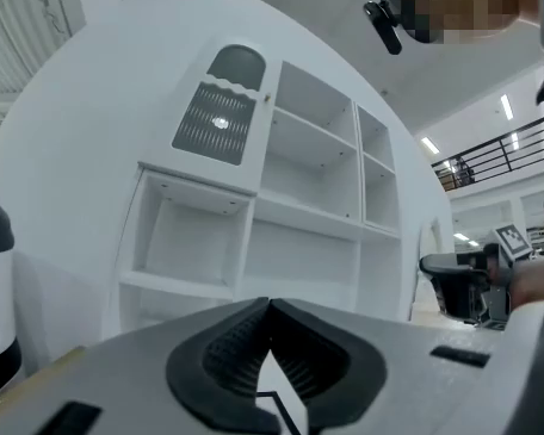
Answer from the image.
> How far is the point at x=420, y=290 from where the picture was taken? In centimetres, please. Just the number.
109
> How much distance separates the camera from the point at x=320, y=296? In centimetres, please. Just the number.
78
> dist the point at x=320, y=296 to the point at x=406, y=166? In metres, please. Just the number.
1.37
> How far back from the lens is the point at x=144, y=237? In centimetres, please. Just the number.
45
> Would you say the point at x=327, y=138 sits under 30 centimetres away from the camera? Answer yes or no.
no
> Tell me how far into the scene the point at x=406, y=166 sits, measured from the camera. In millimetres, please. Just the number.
1337
